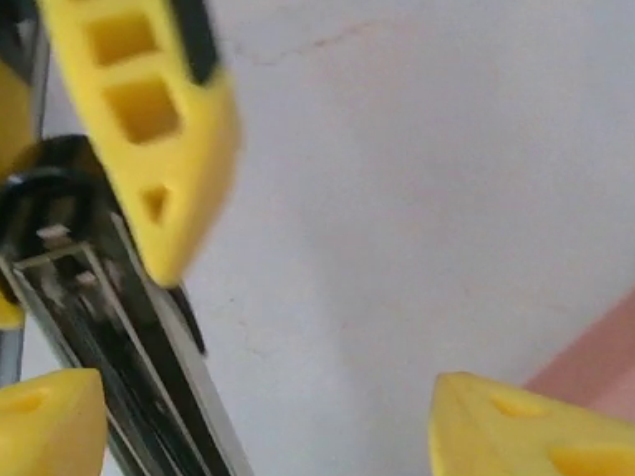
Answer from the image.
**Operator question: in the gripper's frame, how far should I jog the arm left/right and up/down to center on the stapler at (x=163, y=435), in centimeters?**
left 2.0 cm, down 3.1 cm

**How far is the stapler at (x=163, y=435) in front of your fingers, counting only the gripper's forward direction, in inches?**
~0.8 in

